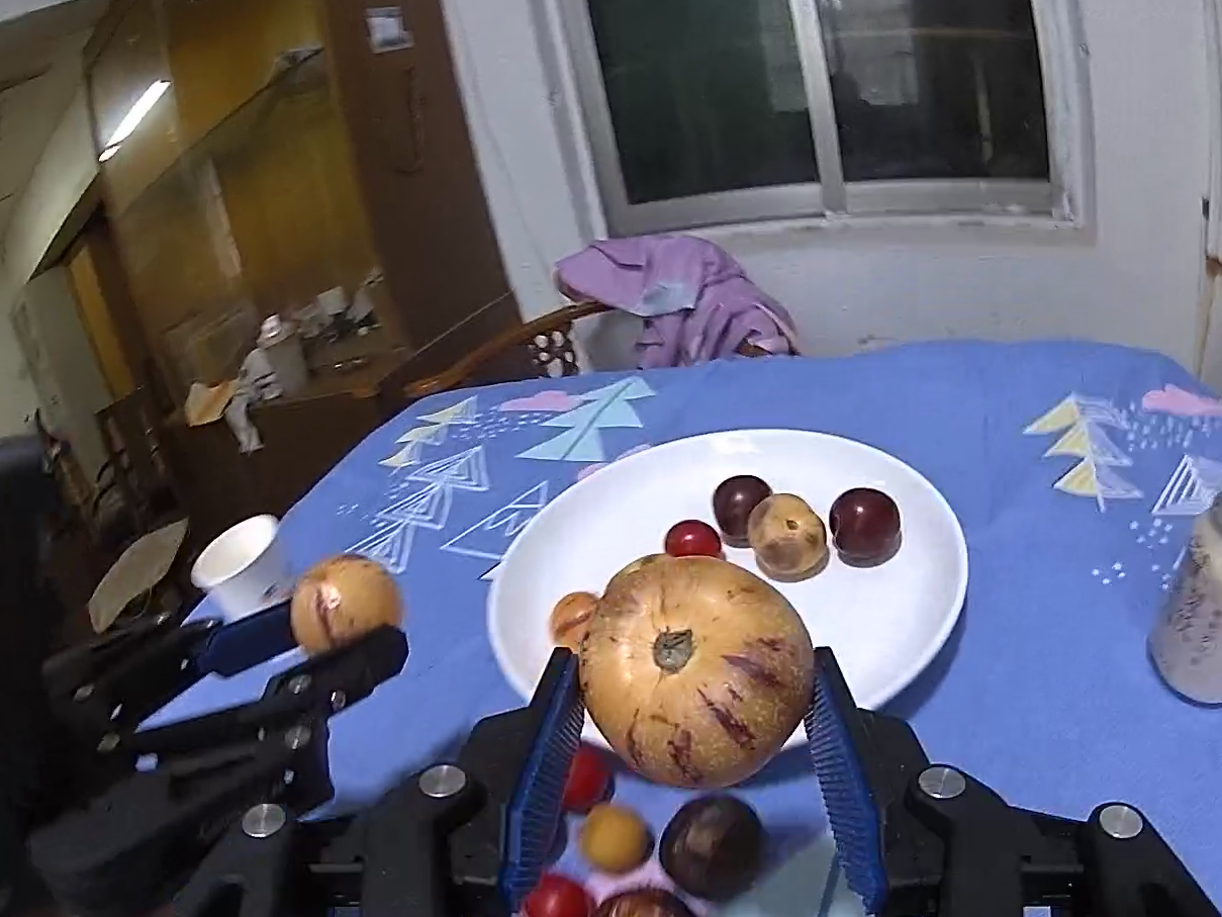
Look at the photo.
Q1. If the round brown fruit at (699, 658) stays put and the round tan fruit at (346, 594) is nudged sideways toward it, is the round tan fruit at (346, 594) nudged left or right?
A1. right

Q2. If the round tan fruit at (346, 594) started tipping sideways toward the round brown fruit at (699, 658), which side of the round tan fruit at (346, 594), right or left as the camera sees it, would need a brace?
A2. right

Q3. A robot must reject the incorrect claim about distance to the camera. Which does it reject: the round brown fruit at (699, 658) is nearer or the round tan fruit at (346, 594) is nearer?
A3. the round tan fruit is nearer

